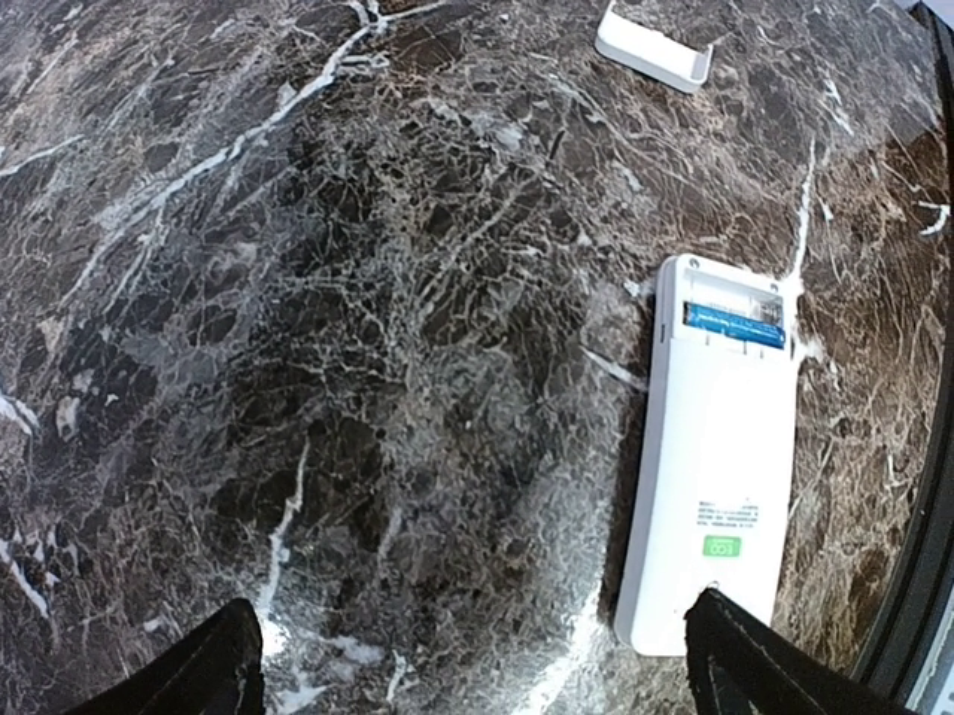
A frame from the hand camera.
| TCP to the remote @ (x=716, y=477) along tool axis | 6 centimetres. |
| the remote @ (x=716, y=477) lateral side | Right. |
